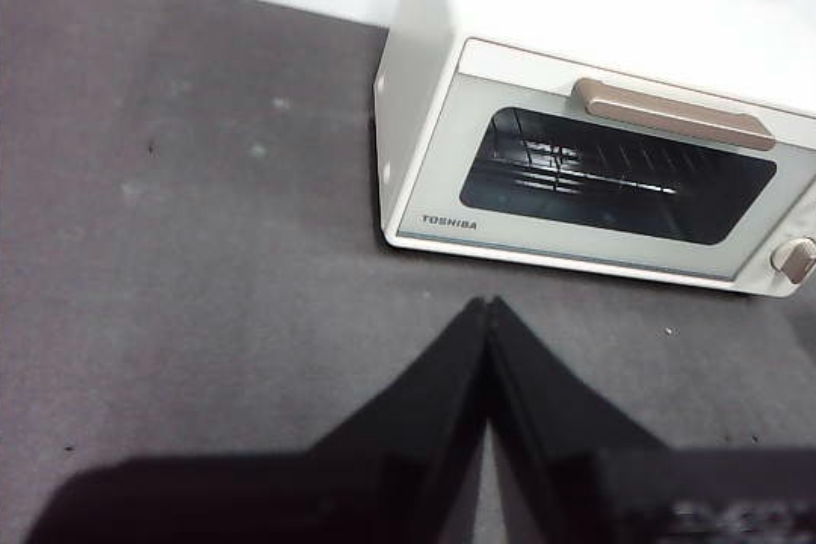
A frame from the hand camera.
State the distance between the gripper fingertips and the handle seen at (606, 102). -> About 29.3cm from the handle seen at (606, 102).
